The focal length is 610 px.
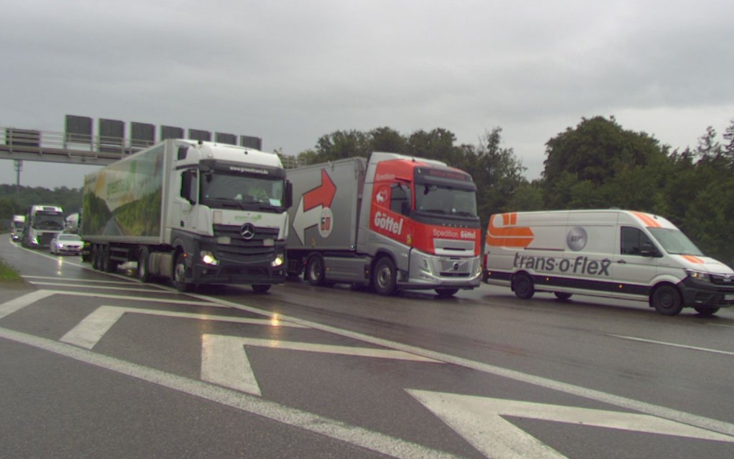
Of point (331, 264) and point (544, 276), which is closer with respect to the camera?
point (544, 276)

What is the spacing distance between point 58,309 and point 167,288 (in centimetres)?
511

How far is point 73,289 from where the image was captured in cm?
1439

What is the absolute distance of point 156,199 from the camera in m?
17.9

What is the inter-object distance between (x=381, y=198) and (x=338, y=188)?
2231mm

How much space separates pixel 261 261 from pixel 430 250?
4.33 m

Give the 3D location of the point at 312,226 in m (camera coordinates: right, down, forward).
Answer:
(-1.76, -0.11, 20.15)

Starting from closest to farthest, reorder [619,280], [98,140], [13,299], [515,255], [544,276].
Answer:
[13,299]
[619,280]
[544,276]
[515,255]
[98,140]

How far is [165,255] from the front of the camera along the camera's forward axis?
1695 centimetres

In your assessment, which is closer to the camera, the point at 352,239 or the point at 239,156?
the point at 239,156

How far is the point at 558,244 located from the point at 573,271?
0.88 meters

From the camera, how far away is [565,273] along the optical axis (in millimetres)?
16422

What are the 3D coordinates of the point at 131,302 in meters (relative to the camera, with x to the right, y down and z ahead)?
(-4.52, 1.35, 12.12)

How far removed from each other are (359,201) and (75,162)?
2791cm

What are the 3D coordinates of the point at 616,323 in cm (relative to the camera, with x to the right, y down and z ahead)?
(624, 230, 1509)

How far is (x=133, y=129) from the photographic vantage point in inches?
1651

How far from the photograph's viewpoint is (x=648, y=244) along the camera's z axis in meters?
14.5

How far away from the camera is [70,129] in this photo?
39.8m

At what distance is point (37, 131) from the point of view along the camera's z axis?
127 feet

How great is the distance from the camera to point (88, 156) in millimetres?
39404

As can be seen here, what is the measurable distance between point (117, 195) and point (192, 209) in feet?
27.1

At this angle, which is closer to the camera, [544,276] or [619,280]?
[619,280]

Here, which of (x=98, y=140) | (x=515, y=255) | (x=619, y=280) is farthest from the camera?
(x=98, y=140)
